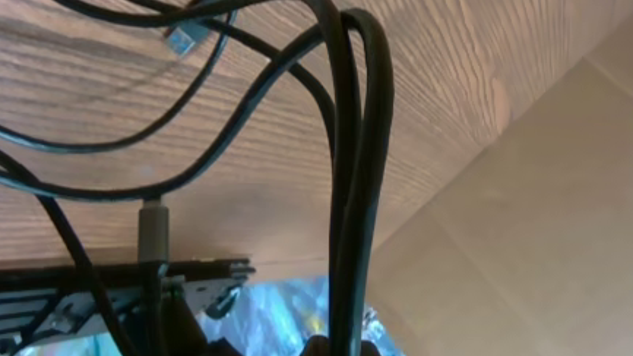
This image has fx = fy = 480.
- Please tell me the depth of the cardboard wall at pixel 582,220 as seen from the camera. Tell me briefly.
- Somewhere near 75.9 centimetres.
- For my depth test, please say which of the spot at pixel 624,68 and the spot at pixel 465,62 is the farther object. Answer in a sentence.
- The spot at pixel 624,68 is more distant.
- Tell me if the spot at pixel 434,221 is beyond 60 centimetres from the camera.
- yes
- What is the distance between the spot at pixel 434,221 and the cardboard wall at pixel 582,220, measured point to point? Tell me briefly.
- Estimated: 25.2 centimetres.
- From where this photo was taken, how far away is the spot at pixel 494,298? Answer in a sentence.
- The spot at pixel 494,298 sits about 81.0 centimetres away.
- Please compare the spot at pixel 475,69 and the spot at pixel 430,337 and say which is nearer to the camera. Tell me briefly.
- The spot at pixel 475,69.
